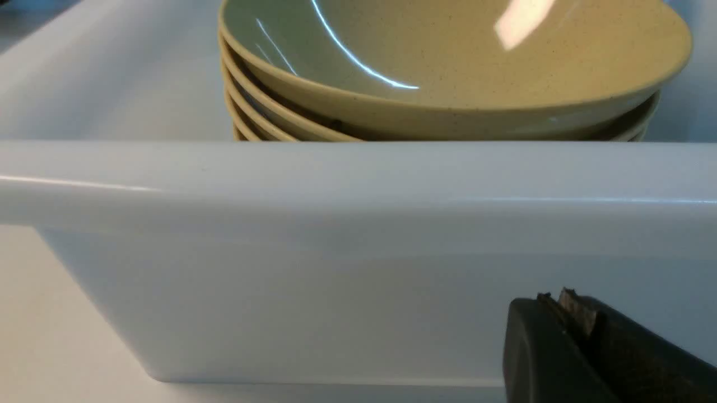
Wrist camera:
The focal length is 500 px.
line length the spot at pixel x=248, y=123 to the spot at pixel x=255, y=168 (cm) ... 8.7
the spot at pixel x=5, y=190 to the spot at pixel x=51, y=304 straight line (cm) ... 20.0
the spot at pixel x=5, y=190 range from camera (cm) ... 12.7
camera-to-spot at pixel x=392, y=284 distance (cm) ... 17.4
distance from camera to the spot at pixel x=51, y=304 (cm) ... 29.5
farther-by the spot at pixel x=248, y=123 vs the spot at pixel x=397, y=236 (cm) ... 8.6
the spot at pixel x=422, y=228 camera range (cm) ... 12.3
